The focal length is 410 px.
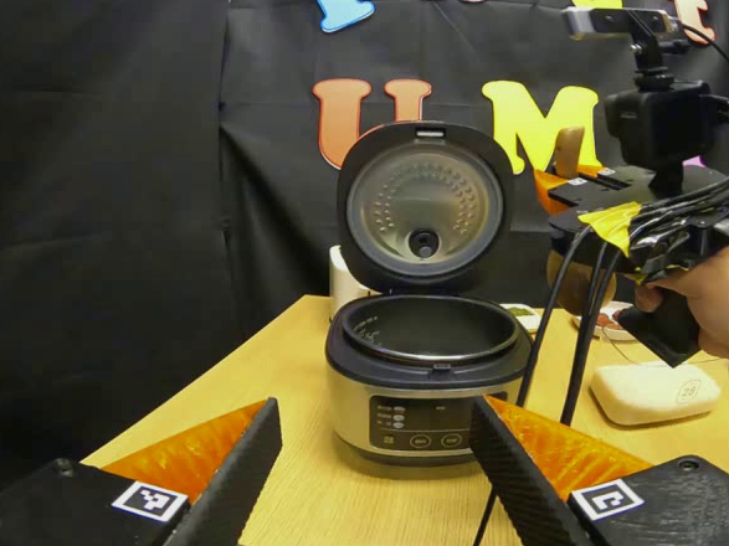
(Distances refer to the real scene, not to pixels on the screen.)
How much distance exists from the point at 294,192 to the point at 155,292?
471 millimetres

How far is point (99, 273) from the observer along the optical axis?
2.478 feet

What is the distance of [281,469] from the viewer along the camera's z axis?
14.96 inches

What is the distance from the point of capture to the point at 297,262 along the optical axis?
3.611 feet

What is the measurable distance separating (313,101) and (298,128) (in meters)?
0.097

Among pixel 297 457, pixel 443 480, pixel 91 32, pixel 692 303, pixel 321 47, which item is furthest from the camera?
pixel 321 47

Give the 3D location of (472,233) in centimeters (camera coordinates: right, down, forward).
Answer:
(14.1, -5.7, 50.1)

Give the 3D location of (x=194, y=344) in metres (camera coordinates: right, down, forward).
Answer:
(-0.469, 0.232, 1.011)

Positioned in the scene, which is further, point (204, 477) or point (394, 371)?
point (394, 371)

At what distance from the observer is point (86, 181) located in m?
0.685

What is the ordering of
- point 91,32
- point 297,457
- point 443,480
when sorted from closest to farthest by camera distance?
point 443,480
point 297,457
point 91,32

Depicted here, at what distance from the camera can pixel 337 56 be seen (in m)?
0.948

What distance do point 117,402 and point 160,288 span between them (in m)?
0.361

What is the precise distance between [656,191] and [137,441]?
581 millimetres

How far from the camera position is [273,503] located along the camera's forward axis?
12.86 inches

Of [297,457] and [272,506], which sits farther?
[297,457]

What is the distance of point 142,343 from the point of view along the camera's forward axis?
86.9 cm

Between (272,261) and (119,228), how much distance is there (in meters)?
0.447

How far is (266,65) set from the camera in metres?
0.954

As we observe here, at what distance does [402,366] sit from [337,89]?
0.905 metres

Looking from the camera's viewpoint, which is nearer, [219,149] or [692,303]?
[692,303]

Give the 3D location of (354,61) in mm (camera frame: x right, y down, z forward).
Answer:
(-35, -660, 950)

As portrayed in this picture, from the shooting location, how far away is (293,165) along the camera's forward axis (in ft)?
3.317
